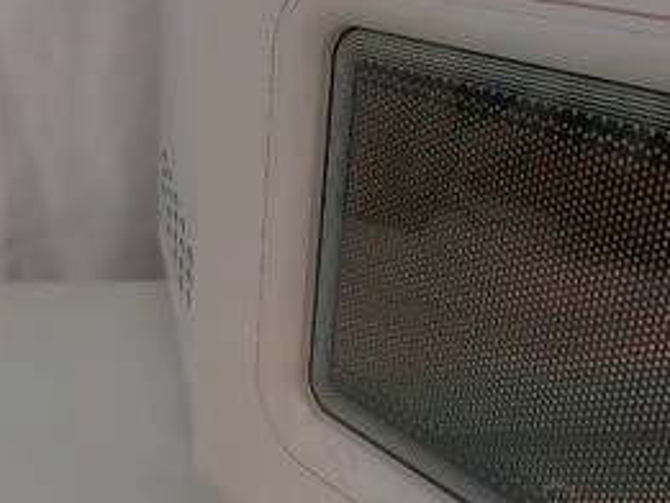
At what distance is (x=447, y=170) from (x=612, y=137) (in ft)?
0.170

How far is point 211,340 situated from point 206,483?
0.261 feet

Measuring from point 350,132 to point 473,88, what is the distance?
50 mm

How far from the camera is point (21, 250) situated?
26.42 inches

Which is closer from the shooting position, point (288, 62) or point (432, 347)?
point (432, 347)

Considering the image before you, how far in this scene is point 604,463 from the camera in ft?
0.837

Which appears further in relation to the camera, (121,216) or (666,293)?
(121,216)

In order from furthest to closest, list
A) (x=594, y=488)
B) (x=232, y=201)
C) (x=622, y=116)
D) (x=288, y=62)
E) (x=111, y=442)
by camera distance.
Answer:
(x=111, y=442) → (x=232, y=201) → (x=288, y=62) → (x=594, y=488) → (x=622, y=116)

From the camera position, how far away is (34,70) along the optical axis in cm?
63.4

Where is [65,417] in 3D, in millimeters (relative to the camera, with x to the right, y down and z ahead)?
(-126, 77, 463)

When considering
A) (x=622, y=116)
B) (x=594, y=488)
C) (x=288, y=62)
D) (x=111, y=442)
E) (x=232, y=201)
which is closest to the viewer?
(x=622, y=116)

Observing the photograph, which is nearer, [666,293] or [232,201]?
[666,293]

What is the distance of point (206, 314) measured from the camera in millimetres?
373

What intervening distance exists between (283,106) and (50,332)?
27.9cm

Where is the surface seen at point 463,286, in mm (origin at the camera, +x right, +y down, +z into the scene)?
(34, 10, 281)

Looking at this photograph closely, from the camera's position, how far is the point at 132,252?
27.14 inches

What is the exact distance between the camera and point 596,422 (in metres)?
0.255

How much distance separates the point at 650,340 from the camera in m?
0.240

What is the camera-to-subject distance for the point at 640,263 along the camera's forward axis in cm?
23.8

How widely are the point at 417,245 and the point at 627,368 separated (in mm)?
71

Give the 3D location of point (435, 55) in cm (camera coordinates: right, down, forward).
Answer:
(2.5, -5.1, 27.1)

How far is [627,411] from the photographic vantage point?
0.812ft

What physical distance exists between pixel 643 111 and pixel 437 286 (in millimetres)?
81
